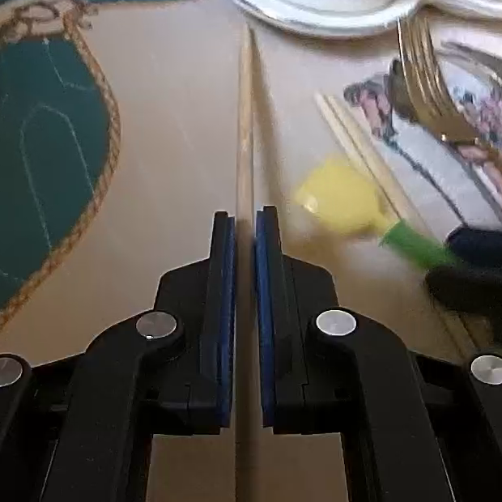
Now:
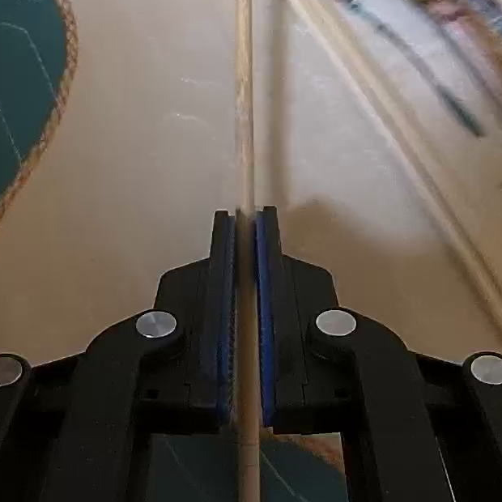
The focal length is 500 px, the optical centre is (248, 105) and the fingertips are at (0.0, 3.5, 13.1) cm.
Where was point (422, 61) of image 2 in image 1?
[453, 201]
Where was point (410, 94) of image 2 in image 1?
[440, 231]
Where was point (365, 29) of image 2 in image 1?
[402, 167]
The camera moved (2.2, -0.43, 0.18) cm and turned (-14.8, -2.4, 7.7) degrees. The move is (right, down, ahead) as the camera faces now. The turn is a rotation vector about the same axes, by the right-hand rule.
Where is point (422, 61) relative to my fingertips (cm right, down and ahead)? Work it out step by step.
Match in image 1: (453, 201)
Lens distortion: too large to triangulate
Depth by eye ≈ 16.5 cm
Right of the camera ≈ 6.0 cm
Down from the camera ≈ -1.5 cm
Offset = (right, down, depth) - fingertips = (6.0, -1.5, 16.5) - (0.0, 3.5, 13.1) = (6.0, -5.0, 3.4) cm
Would closing now pinch that exact spot? no
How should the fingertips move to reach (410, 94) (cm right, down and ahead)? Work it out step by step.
Match in image 1: (440, 231)
Lens distortion: too large to triangulate
Depth by eye ≈ 15.9 cm
Right of the camera ≈ 5.4 cm
Down from the camera ≈ -0.4 cm
Offset = (right, down, depth) - fingertips = (5.4, -0.4, 15.9) - (0.0, 3.5, 13.1) = (5.4, -3.9, 2.8) cm
Would closing now pinch that exact spot? no
